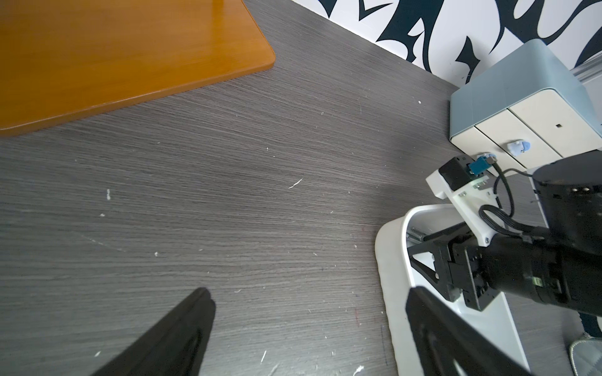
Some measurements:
[INFO] the surface at (213, 69) depth value (m): 0.267
[INFO] which farther the surface at (129, 227) vs the surface at (333, 294): surface at (333, 294)
[INFO] line length the surface at (129, 227) to the surface at (179, 124) (m): 0.112
[INFO] the surface at (462, 124) distance to camera (m): 0.437
[INFO] proximity winner the surface at (509, 256) vs the surface at (113, 44): surface at (509, 256)
[INFO] the surface at (509, 256) → the surface at (333, 294) length (m): 0.177
